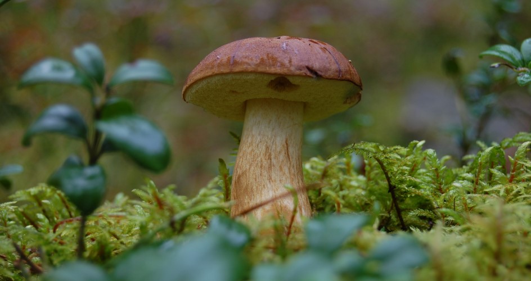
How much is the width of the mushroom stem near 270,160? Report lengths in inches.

1.3 inches

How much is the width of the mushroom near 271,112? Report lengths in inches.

3.4 inches

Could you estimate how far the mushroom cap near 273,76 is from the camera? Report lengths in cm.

20.3 centimetres

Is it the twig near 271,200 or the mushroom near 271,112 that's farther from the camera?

the mushroom

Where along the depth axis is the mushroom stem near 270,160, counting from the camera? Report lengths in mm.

229 millimetres

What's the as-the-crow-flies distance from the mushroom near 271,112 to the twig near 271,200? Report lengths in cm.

7.5 centimetres

